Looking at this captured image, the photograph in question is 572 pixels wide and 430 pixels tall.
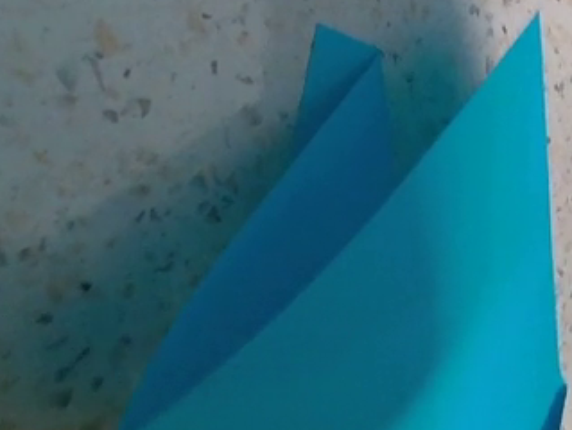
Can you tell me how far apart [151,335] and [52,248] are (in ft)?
0.063

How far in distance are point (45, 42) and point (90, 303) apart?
0.034 metres

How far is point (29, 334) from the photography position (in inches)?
3.64

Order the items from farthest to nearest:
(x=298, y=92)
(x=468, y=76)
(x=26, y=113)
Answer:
1. (x=468, y=76)
2. (x=298, y=92)
3. (x=26, y=113)

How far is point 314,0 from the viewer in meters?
0.111

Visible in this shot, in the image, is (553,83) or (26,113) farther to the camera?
(553,83)

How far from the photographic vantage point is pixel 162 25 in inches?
3.84

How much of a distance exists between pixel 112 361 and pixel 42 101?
3.6 cm

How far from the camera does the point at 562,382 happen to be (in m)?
0.167

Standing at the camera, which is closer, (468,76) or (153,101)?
(153,101)

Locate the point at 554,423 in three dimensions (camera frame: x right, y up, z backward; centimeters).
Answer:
(6.7, -5.2, -16.6)

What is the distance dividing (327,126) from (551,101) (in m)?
0.067

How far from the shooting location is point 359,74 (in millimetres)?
118

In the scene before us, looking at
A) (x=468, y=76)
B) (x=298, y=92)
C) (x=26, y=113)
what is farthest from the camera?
(x=468, y=76)

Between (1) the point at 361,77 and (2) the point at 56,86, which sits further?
(1) the point at 361,77

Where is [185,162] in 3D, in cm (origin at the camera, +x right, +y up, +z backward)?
(-1.4, 0.8, -10.2)

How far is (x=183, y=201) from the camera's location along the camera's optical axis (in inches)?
4.05

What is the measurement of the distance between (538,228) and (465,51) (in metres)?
0.038

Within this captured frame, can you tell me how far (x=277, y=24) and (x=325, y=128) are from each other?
0.018 m

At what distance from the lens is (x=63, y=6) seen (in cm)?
9.0

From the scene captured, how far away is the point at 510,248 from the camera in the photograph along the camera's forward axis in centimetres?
12.3

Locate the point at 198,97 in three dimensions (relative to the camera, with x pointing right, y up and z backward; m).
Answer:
(-0.012, 0.017, -0.102)

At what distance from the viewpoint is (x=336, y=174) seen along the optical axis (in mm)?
114
